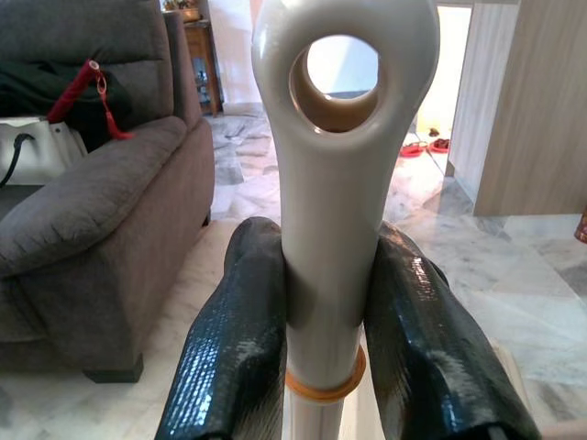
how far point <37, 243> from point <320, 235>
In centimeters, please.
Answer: 83.5 centimetres.
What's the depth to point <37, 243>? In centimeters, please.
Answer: 73.4 centimetres.
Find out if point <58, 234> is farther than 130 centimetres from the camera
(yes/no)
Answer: No.
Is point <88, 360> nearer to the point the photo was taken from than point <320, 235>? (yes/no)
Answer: No.
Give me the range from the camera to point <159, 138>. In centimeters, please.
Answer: 103.2 centimetres.
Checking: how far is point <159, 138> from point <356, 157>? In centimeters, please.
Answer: 106.2 centimetres.
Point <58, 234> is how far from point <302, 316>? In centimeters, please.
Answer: 80.4 centimetres.
